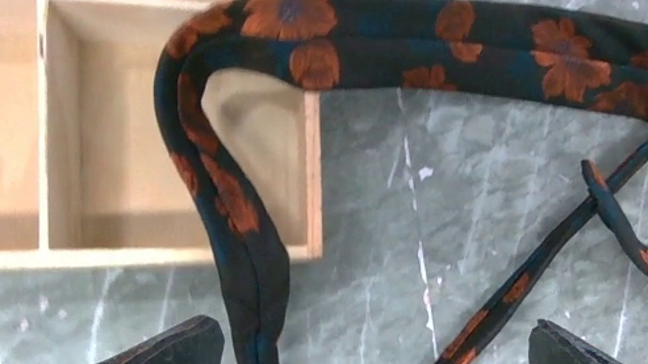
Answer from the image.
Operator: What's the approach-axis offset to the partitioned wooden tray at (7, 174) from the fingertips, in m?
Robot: 0.120m
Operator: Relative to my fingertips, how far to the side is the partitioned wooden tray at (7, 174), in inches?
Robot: Left 7.1in
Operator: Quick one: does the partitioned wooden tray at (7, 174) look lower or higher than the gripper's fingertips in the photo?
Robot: Higher
